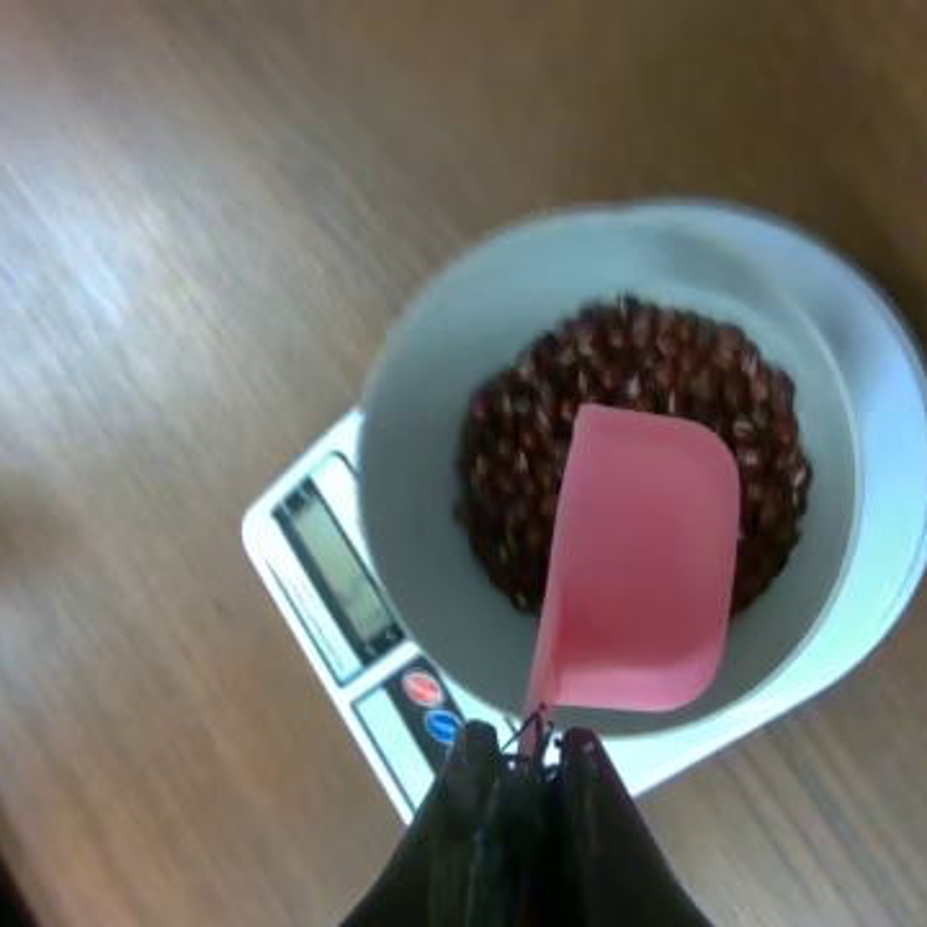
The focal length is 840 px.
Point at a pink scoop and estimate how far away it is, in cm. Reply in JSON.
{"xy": [634, 567], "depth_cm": 11.9}
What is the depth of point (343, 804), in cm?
31.8
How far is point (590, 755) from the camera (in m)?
0.082
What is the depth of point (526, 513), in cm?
23.0
